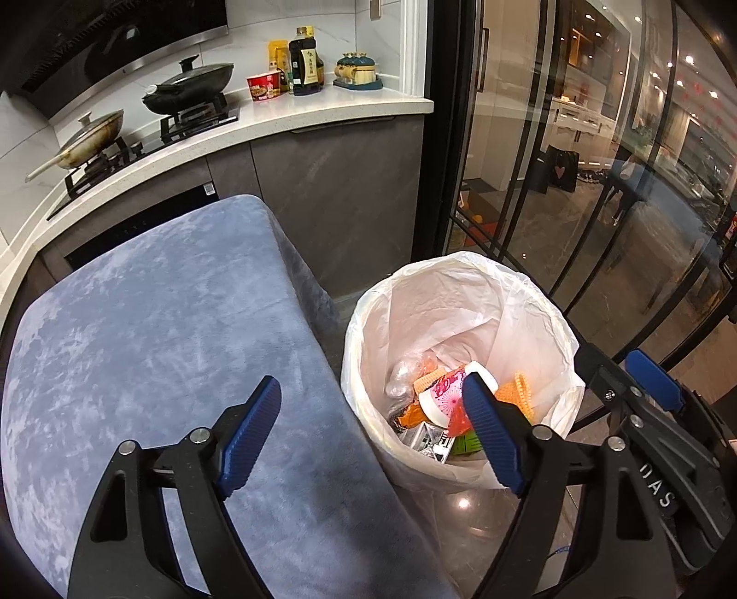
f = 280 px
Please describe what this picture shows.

The picture shows a kitchen with pans on a stove along a curved-looking counter, a surface covered in blue-grey fabric, a lined waste bin containing assorted refuse, and black gripper parts with blue pads in the foreground.

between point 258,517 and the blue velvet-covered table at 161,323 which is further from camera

The blue velvet-covered table at 161,323.

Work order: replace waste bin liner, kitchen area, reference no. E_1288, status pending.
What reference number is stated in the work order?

E_1288

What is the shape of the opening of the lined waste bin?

Roughly round

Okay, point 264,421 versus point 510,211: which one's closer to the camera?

Point 264,421.

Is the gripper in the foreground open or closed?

The gripper is open.

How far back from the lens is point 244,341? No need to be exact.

26 centimetres.

